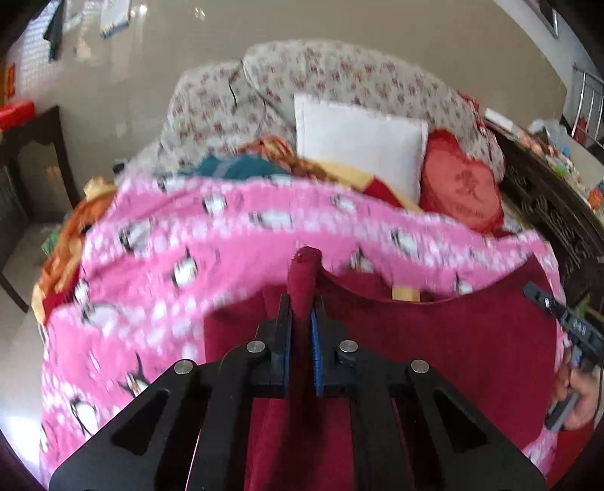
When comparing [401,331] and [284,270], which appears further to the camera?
[284,270]

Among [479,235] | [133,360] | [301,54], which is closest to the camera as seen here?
[133,360]

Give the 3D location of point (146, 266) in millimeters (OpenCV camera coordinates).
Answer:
(-193, 25, 248)

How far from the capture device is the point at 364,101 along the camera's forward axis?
1.914 feet

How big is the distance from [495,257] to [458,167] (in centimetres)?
41.7

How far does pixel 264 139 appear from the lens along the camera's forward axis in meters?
0.556

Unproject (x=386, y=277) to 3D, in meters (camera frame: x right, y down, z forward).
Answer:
(0.098, 0.034, 0.248)

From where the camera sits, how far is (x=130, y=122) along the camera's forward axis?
0.773 m

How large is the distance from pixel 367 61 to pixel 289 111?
0.310m

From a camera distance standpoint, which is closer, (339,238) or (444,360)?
(444,360)

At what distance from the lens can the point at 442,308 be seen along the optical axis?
0.183m

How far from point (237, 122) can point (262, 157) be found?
0.167m

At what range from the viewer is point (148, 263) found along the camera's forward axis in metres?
0.250

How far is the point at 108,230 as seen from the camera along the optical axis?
0.246 metres

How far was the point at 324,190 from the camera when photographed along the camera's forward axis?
371 mm

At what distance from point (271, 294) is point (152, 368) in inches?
4.67

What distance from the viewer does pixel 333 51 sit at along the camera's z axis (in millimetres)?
516

